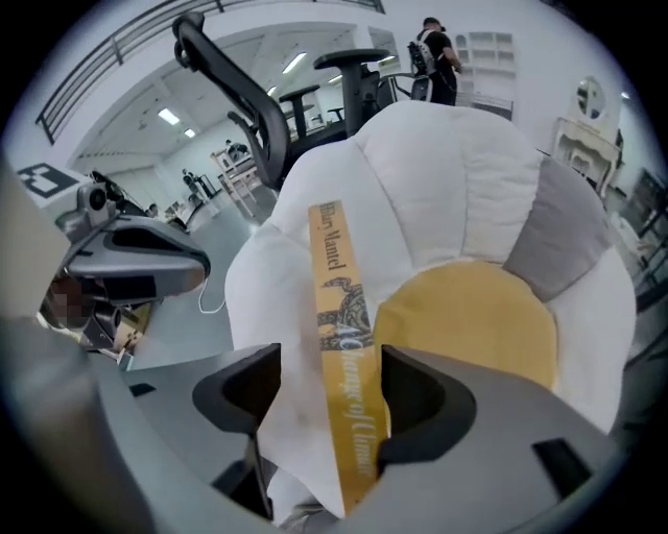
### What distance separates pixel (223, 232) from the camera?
143.6 cm

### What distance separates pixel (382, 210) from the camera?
28.7 cm

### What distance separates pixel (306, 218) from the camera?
27.6 cm

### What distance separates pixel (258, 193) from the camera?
190.6 cm

